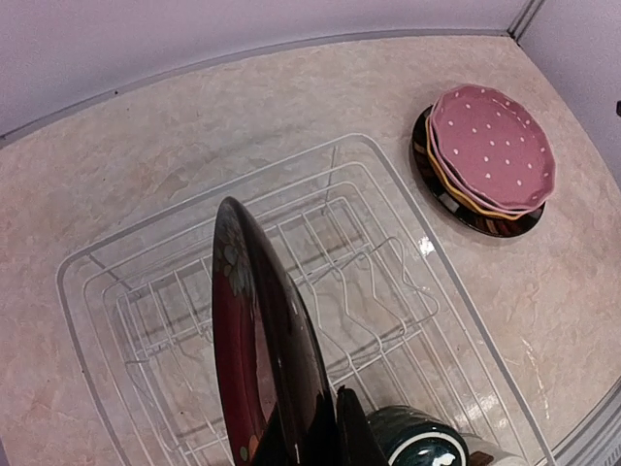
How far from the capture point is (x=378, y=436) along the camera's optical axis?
9.44 inches

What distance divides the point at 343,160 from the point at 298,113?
0.314 feet

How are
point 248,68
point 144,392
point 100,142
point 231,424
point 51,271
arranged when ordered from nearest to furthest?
1. point 231,424
2. point 144,392
3. point 51,271
4. point 100,142
5. point 248,68

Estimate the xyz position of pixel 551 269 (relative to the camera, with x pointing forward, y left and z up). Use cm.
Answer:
(40.8, -34.4, -5.1)

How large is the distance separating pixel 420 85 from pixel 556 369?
0.472 m

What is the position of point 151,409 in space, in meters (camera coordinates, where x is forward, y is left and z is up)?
(0.298, 0.166, -0.182)

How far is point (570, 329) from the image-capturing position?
0.377 metres

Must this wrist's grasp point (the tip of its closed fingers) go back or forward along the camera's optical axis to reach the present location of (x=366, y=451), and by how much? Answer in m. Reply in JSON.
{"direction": "back", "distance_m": 0.032}

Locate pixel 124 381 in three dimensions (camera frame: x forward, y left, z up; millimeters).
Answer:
(305, 199, -157)

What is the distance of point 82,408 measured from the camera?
28.4cm

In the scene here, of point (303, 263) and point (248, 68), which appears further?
point (248, 68)

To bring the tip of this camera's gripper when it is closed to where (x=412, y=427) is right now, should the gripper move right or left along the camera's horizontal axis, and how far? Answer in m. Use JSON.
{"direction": "right", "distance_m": 0.076}

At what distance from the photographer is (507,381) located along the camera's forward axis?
0.345 m

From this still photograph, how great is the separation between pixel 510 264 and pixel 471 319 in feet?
0.335

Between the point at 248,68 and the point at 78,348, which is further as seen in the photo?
the point at 248,68

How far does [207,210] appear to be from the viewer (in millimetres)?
386

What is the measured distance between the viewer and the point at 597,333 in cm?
37.9

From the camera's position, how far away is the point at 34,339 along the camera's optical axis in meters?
0.301

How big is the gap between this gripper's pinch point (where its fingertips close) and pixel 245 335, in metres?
0.081

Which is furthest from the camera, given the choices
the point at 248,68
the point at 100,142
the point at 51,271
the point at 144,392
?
the point at 248,68

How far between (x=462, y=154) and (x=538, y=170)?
127mm

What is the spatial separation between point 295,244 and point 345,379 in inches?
6.16

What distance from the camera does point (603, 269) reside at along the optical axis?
1.380 ft

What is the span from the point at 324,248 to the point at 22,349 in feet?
1.293

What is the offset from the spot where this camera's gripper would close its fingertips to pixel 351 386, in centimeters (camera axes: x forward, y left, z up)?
(23.6, -4.0, -10.8)

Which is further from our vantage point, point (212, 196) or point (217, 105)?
point (217, 105)

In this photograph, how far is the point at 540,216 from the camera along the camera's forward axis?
0.404 meters
